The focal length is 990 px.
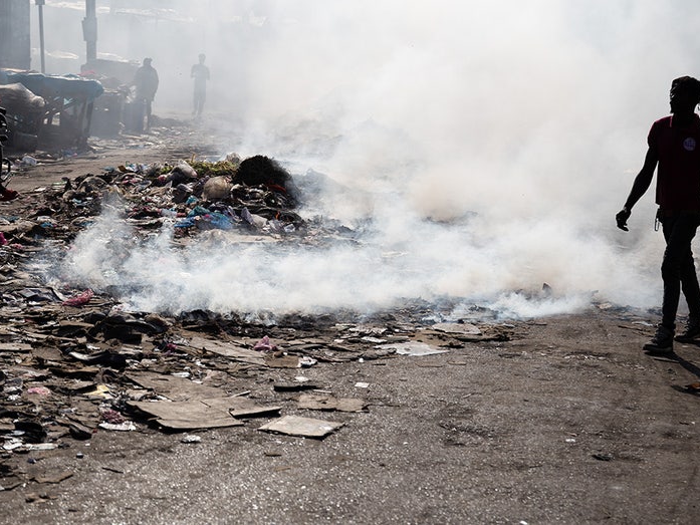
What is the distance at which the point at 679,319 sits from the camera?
6827 millimetres

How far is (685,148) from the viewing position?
5.83m

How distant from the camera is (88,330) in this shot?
5.49 m

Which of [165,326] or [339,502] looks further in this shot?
[165,326]

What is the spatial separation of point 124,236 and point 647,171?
4916mm

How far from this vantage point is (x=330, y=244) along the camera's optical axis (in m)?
9.26

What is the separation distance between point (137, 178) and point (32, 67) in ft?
89.1

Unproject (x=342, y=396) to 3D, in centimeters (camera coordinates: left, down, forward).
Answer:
(3, 63, 466)

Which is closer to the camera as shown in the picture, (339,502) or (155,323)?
(339,502)

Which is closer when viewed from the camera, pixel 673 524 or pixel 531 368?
pixel 673 524

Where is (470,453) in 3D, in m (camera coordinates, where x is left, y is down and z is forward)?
(-0.47, 0.75, 3.86)

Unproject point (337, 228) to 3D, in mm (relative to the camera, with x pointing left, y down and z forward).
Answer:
(126, -359, 10362)

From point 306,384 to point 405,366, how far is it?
0.69 m

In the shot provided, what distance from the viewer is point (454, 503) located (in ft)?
10.9

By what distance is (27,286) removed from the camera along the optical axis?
6791mm

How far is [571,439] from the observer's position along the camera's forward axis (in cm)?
407

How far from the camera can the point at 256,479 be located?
11.5 feet

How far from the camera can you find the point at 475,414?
4.41m

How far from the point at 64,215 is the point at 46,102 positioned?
33.7ft

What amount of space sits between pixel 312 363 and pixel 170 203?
6.32 m

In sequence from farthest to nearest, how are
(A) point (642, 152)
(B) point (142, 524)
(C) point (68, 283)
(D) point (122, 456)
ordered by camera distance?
(A) point (642, 152) > (C) point (68, 283) > (D) point (122, 456) > (B) point (142, 524)

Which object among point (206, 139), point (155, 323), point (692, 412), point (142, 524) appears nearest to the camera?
point (142, 524)

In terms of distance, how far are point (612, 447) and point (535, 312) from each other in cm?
299
